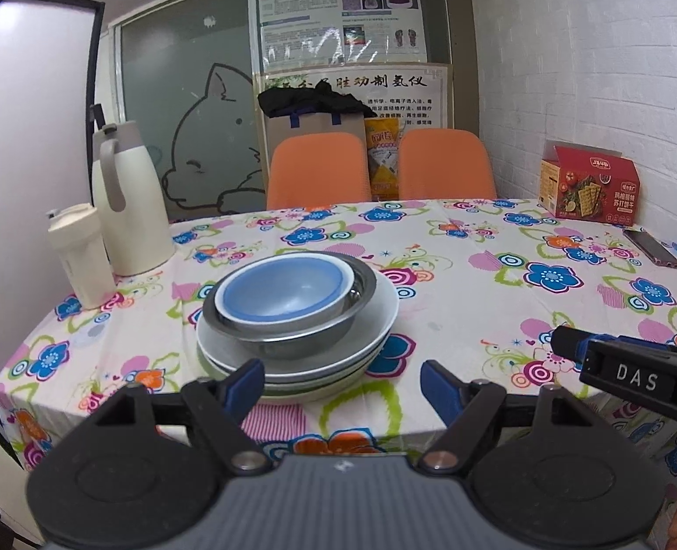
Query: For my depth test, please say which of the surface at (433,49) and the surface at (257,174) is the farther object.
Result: surface at (257,174)
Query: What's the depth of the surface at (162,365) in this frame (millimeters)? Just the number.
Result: 276
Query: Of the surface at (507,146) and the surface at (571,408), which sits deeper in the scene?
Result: surface at (507,146)
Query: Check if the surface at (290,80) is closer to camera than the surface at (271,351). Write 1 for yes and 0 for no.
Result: 0
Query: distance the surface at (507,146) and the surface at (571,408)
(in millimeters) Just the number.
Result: 1369
